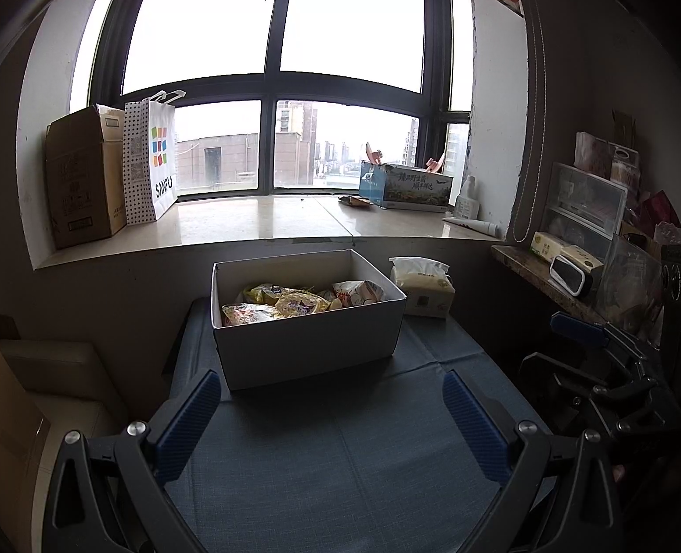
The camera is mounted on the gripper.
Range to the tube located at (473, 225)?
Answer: 0.848 m
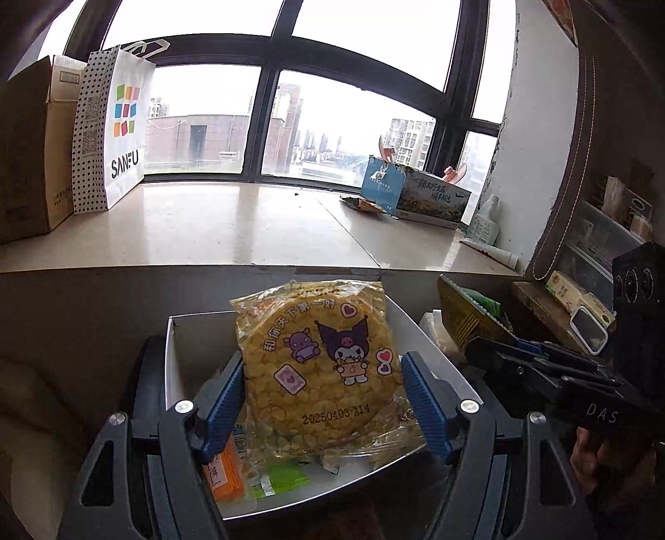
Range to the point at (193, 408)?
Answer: 0.071 m
